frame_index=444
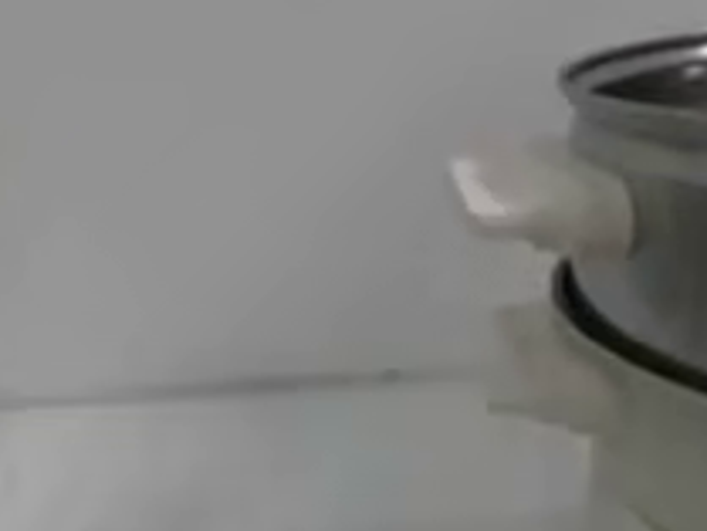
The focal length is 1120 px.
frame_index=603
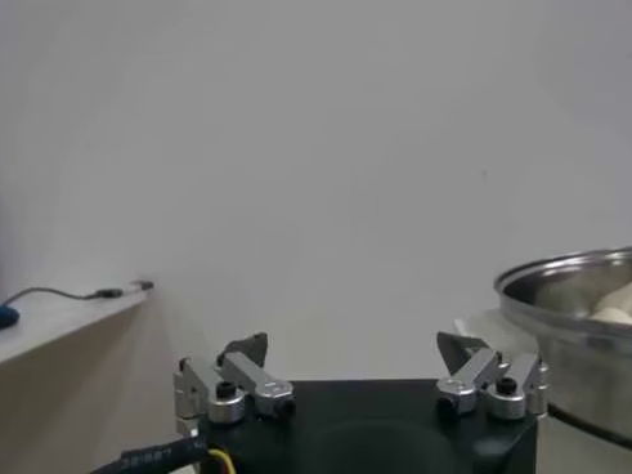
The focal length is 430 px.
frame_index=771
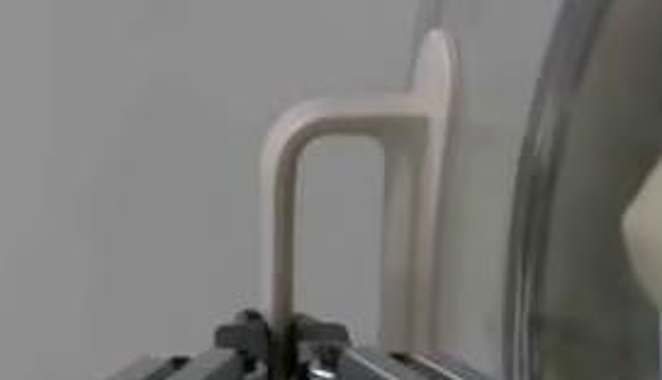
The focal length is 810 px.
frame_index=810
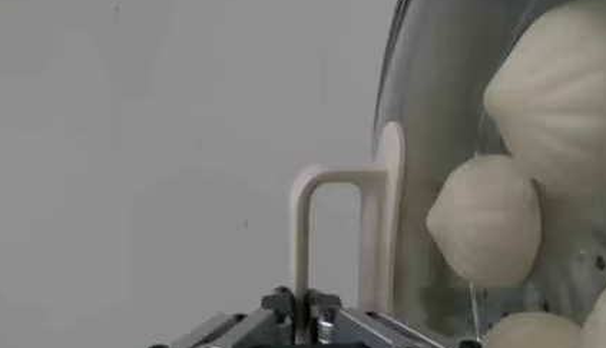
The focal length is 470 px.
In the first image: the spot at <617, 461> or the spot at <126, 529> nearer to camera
the spot at <617, 461>
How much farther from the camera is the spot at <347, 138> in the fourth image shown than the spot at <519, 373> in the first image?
6.0in
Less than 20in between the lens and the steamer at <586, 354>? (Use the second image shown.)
yes
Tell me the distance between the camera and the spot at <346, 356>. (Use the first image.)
28.1in
